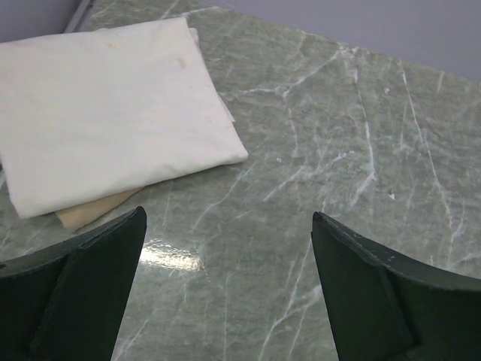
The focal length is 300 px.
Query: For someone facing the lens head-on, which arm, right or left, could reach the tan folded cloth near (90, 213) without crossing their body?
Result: right
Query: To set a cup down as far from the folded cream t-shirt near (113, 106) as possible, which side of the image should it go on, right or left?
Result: right
